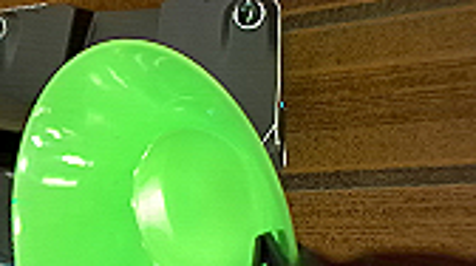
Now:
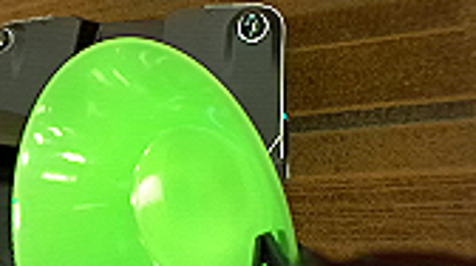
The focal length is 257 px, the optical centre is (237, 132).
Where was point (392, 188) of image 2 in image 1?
[391, 75]
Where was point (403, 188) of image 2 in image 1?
[402, 74]
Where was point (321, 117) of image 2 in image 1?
[323, 12]
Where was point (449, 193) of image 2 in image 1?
[446, 77]
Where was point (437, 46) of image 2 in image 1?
out of view
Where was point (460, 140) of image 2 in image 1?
[458, 26]
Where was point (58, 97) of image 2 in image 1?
moved
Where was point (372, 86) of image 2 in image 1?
out of view
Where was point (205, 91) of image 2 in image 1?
moved
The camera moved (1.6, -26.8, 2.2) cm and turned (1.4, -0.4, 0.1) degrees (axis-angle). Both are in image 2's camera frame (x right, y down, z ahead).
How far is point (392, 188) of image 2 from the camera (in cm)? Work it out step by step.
In image 1: (391, 75)
Lens distortion: small
With the camera's turn undone = (391, 75) rotated by (-1.4, 0.4, -0.1) degrees = (393, 81)
Disparity in y = 81 − 188 = -107 px
Pixels from centre = 81 − 132 = -51 px
Depth = (focal length × move down − pixels from centre × move ahead) / disparity = (257 × (-26.8) − (-51) × 2.2) / (-107) = (-6887.6 − (-112.2)) / (-107) = -6775.4 / (-107) = 63.3 cm
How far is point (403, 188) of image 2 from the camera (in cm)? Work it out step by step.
In image 1: (402, 74)
Lens distortion: small
With the camera's turn undone = (402, 74) rotated by (-1.4, 0.4, -0.1) degrees = (404, 80)
Disparity in y = 80 − 188 = -108 px
Pixels from centre = 80 − 132 = -52 px
Depth = (focal length × move down − pixels from centre × move ahead) / disparity = (257 × (-26.8) − (-52) × 2.2) / (-108) = (-6887.6 − (-114.4)) / (-108) = -6773.2 / (-108) = 62.7 cm
